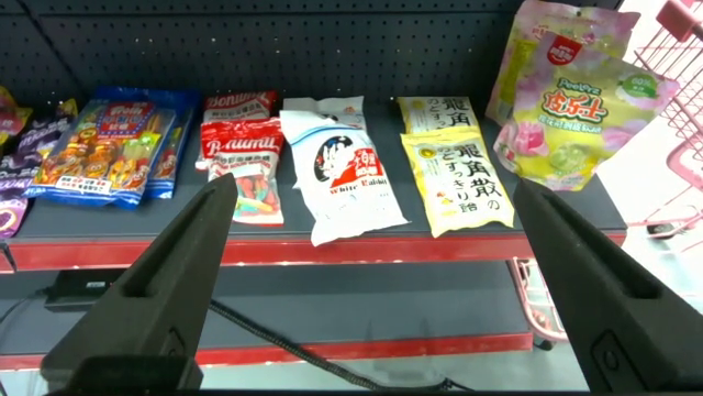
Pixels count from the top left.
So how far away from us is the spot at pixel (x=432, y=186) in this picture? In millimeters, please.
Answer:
524
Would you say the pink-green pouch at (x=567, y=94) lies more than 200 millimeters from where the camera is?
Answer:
yes
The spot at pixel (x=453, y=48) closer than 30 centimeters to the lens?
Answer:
no
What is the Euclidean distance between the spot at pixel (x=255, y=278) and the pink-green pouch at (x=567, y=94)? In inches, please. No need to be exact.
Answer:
28
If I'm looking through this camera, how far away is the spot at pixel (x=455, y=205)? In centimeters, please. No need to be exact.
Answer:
51
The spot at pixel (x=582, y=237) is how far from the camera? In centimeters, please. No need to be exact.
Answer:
10
